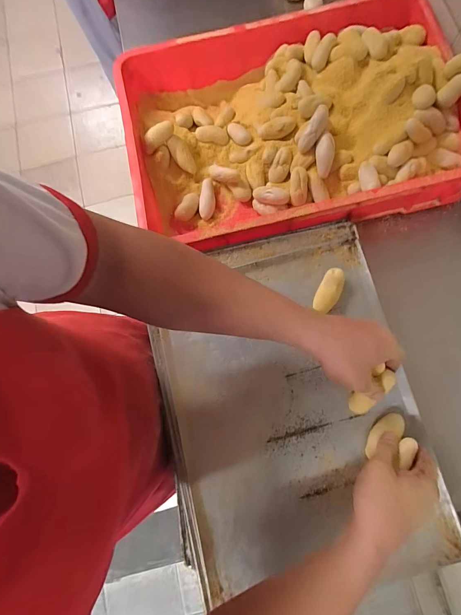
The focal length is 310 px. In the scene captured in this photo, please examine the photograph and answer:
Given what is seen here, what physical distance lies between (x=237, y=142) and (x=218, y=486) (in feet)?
2.006

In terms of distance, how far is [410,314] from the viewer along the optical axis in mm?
630

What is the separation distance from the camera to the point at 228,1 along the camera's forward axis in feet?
2.939

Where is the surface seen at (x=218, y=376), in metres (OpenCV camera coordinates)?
(-0.014, 0.103, 0.464)

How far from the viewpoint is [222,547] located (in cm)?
40.5

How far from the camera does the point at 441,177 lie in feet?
1.596

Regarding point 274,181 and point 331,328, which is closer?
point 331,328

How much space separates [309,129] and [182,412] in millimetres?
513

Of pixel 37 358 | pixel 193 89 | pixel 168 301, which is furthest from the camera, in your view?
pixel 193 89

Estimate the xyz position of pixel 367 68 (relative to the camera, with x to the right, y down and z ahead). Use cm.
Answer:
(25.6, -43.6, 57.2)

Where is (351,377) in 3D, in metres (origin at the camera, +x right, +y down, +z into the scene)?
(0.137, 0.080, 0.336)

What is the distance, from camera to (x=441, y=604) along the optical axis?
112.6cm

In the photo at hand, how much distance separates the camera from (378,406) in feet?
1.379

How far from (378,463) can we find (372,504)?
0.043m

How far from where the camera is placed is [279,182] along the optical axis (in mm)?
599

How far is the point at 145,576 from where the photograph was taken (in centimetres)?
126.8

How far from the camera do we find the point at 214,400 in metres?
0.457

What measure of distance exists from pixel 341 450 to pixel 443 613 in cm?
142.2

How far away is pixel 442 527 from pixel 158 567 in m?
1.298

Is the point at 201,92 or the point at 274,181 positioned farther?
the point at 201,92

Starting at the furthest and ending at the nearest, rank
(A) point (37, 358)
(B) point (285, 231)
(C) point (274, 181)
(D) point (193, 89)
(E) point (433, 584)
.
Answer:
(E) point (433, 584) > (D) point (193, 89) > (C) point (274, 181) > (B) point (285, 231) > (A) point (37, 358)

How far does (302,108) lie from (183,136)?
0.236 m

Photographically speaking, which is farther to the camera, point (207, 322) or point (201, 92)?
point (201, 92)
